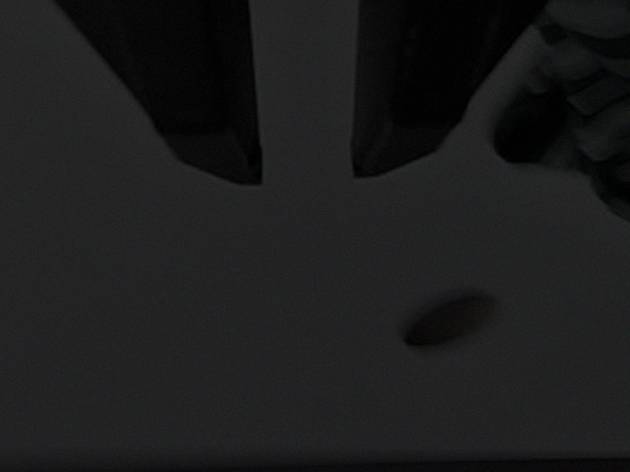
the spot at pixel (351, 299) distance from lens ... 318 millimetres.
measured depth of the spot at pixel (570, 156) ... 274 millimetres.
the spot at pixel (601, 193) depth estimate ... 296 millimetres.
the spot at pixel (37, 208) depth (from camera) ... 233 millimetres.
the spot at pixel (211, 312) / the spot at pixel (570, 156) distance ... 161 millimetres.
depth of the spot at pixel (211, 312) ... 299 millimetres.
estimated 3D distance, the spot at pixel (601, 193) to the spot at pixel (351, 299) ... 116 millimetres.
